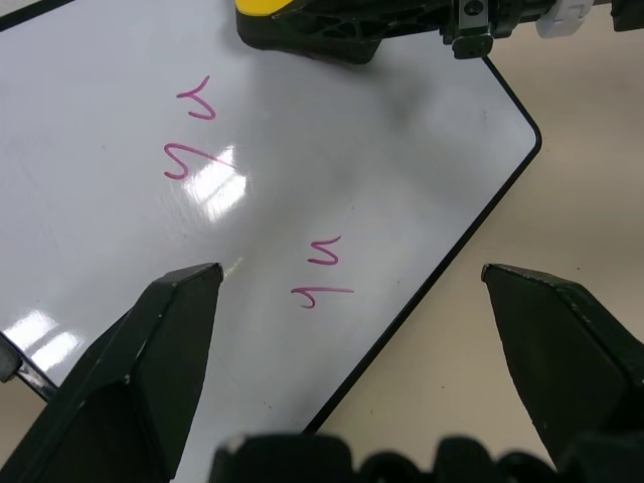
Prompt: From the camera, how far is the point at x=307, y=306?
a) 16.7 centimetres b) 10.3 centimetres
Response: a

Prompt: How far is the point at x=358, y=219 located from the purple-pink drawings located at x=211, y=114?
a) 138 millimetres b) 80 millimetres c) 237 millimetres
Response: b

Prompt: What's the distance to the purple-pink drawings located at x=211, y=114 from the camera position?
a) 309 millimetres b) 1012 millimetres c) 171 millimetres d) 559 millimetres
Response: c

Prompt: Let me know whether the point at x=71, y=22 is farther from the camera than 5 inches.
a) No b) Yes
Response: b

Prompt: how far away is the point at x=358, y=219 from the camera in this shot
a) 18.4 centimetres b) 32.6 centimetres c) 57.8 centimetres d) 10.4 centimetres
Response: a

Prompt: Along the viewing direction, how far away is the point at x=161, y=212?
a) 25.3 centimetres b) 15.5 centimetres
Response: b

